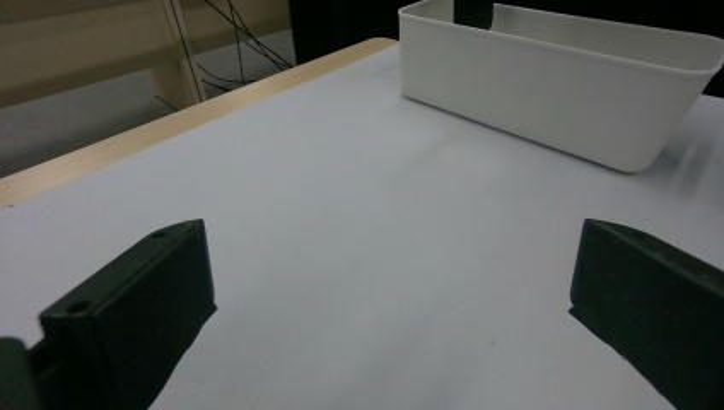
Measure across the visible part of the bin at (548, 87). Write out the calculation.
Actual size: about 26.3 cm
Edges: (399, 61), (691, 107)
Size in the image = sqrt((691 - 399)^2 + (107 - 61)^2) = 296 px
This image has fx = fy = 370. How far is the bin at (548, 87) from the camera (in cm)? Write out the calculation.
Distance from the camera = focal length * actual size / size in the image = 370 * 26.3 / 296 = 32.9 cm
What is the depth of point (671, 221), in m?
0.286
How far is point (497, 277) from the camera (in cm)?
24.6
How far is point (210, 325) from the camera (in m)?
0.218
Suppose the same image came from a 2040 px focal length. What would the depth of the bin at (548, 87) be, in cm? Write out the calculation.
Distance from the camera = focal length * actual size / size in the image = 2040 * 26.3 / 296 = 181.3 cm
